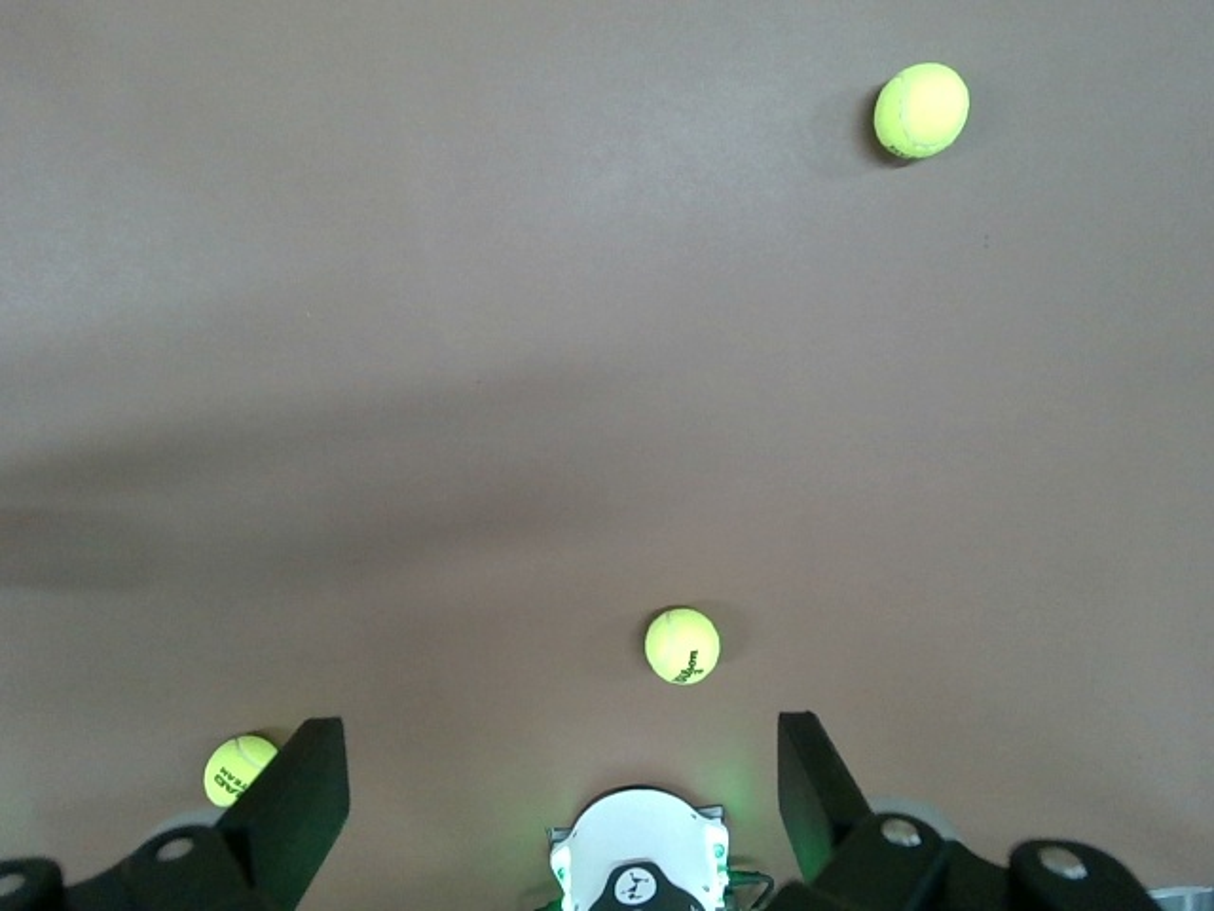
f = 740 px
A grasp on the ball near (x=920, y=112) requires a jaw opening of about 67 millimetres.
